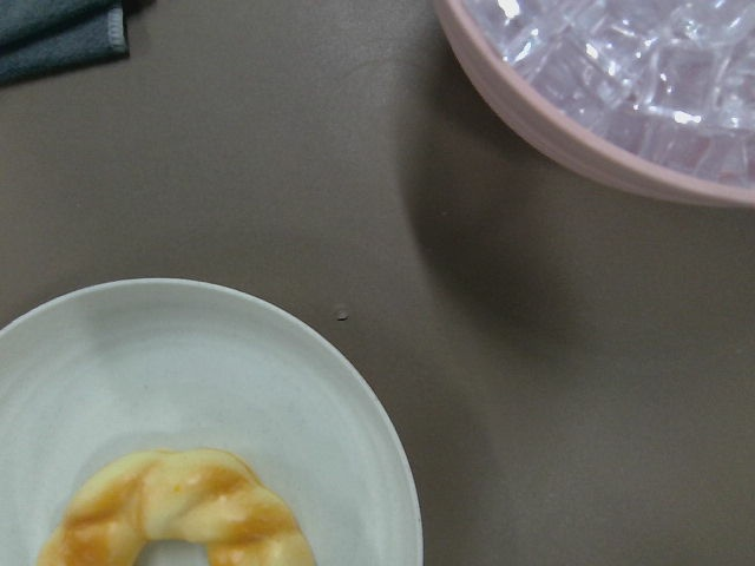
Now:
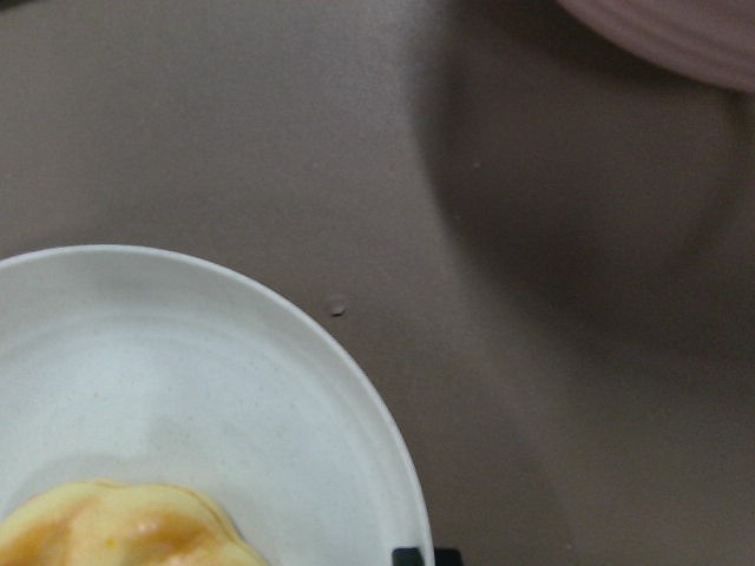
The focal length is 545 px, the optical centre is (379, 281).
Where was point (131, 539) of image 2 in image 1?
[192, 485]
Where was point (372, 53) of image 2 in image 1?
[369, 127]
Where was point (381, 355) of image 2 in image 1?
[373, 349]
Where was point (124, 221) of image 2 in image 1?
[175, 245]
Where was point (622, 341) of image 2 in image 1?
[541, 339]
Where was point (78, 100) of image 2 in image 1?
[136, 150]
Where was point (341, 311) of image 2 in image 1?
[345, 317]
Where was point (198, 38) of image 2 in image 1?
[235, 107]
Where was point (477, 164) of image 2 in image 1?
[444, 212]
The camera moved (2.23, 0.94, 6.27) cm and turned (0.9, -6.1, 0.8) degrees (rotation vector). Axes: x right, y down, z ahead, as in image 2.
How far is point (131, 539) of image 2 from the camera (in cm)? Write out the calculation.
Same point in image 1: (192, 485)
Lens distortion: small
With the camera's turn undone = (192, 485) rotated by (-0.9, 6.1, -0.8) degrees = (257, 491)
Disparity in x = 257 - 131 = 126 px
Pixels from centre = 257 - 379 = -122 px
Depth = (focal length * move right - pixels from centre * move ahead) / disparity = (545 * 2.23 - (-122) * 6.27) / 126 = (1215.35 - (-764.94)) / 126 = 1980.29 / 126 = 15.7 cm
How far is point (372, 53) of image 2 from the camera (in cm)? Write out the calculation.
Same point in image 1: (369, 127)
Lens distortion: small
With the camera's turn undone = (369, 127) rotated by (-0.9, 6.1, -0.8) degrees = (425, 135)
Disparity in y = 135 - 53 = 82 px
Pixels from centre = 135 - 281 = -146 px
Depth = (focal length * move down - pixels from centre * move ahead) / disparity = (545 * 0.94 - (-146) * 6.27) / 82 = (512.3 - (-915.42)) / 82 = 1427.72 / 82 = 17.4 cm
